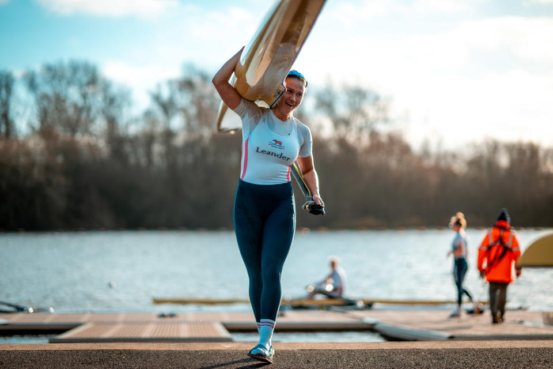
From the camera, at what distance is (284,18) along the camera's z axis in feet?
15.1

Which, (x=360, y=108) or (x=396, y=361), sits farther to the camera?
(x=360, y=108)

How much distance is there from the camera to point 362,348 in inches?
199

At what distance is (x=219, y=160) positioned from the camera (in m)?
76.9

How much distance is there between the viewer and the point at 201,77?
7312cm

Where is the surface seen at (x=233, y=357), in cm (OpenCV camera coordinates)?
(-33, 132, 478)

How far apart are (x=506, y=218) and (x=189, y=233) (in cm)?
6939

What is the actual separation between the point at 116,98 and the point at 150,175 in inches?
453

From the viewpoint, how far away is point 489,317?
12820 millimetres

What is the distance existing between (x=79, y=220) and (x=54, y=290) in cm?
4676

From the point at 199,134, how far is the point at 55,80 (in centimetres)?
1721

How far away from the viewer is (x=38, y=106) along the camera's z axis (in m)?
66.2

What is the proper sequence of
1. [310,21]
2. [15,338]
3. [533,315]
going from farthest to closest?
[533,315], [15,338], [310,21]

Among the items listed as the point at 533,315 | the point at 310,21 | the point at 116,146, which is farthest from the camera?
the point at 116,146

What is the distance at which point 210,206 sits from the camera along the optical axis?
79000 millimetres

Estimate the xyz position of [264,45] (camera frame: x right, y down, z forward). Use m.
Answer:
(-0.09, -1.06, 4.79)

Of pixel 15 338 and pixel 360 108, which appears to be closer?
pixel 15 338

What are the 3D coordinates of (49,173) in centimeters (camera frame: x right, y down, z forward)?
(-2382, -118, 6569)

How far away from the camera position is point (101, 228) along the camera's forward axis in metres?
74.0

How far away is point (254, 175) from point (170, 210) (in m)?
75.0

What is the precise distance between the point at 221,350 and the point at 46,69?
226 feet

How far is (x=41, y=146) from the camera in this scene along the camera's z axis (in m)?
65.7

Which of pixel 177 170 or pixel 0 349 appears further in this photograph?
pixel 177 170
